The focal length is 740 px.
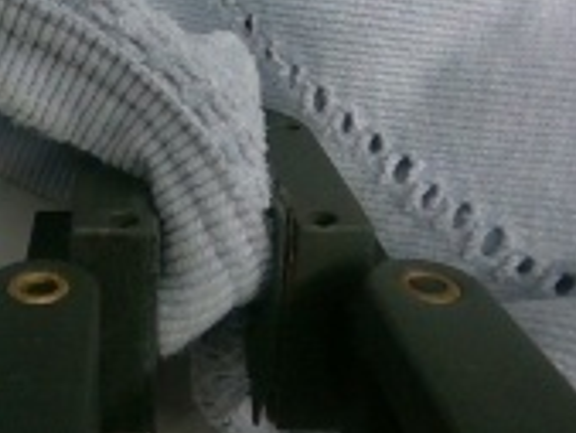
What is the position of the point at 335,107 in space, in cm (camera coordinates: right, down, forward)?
(0.8, -1.9, 13.4)

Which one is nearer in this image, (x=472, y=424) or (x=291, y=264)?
(x=472, y=424)

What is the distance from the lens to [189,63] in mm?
87

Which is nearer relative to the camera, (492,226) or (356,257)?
(356,257)

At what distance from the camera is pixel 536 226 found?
14.1 centimetres

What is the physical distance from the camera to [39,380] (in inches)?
2.31

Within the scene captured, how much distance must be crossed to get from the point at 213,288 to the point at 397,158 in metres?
0.06

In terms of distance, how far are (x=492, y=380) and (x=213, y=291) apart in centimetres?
3.1

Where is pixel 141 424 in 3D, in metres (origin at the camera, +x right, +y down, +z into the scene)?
(-0.016, 0.022, 0.081)

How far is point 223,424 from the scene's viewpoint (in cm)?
8.8

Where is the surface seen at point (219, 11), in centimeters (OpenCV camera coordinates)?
(-1.2, -3.7, 13.1)

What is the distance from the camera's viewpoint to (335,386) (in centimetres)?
8.7

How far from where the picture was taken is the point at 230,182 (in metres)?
0.09

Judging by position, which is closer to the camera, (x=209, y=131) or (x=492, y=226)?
(x=209, y=131)

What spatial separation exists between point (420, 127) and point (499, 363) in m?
0.08

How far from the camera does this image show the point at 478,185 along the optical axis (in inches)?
5.54

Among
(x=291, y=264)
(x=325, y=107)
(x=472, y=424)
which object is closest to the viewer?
(x=472, y=424)

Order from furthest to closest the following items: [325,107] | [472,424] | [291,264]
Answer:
[325,107] → [291,264] → [472,424]

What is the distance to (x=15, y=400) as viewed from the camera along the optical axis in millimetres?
56

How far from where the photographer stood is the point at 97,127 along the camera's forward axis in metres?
0.09

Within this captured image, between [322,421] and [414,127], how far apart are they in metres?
0.07

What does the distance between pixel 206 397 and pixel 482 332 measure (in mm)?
32
